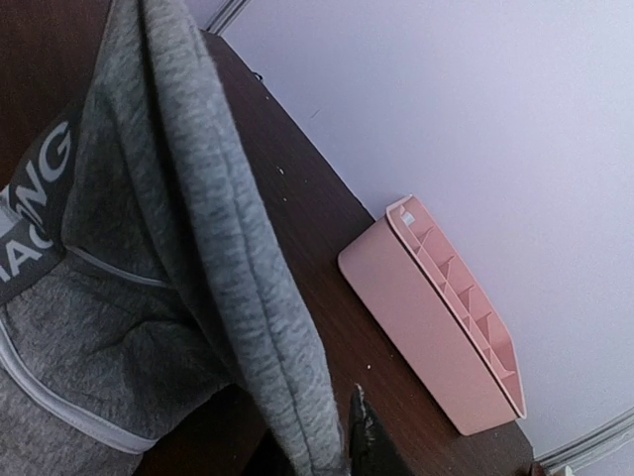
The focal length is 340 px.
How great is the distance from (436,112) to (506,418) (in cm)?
45.6

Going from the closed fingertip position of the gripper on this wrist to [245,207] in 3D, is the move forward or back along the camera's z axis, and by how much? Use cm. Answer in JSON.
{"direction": "back", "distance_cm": 3.5}

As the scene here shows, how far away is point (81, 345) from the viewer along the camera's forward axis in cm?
11.9

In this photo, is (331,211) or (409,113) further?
(409,113)

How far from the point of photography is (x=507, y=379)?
1.298ft

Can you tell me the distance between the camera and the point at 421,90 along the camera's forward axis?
50.3 cm

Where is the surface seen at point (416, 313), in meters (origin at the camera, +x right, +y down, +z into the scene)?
(0.097, 0.080, 0.330)

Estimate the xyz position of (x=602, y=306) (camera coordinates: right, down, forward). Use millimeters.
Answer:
(503, 127, 447)

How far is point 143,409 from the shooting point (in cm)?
11.8

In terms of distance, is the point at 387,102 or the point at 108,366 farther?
the point at 387,102

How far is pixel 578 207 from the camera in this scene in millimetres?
442

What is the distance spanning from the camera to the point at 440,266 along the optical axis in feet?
1.718

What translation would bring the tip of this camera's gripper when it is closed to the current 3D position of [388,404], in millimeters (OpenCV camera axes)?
(61, 103, 194)

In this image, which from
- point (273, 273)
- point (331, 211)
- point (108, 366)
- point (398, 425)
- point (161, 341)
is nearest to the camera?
point (273, 273)

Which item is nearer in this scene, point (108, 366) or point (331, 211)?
point (108, 366)

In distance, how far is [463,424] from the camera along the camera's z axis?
334 mm

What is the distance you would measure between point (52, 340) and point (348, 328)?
9.94 inches

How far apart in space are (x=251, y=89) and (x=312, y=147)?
0.473ft

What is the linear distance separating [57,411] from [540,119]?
630mm

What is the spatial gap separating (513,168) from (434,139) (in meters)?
0.140

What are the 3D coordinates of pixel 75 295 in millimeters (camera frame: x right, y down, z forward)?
(-120, 29, 131)

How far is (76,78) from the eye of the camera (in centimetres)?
21.8

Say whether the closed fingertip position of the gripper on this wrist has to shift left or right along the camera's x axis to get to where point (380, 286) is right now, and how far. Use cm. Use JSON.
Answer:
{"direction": "right", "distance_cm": 5.9}

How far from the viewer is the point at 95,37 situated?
0.874ft

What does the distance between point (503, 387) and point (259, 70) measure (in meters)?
0.653

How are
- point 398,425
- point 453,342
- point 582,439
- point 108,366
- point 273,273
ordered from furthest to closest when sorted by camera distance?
point 582,439, point 453,342, point 398,425, point 108,366, point 273,273

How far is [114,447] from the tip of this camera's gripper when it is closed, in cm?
9.3
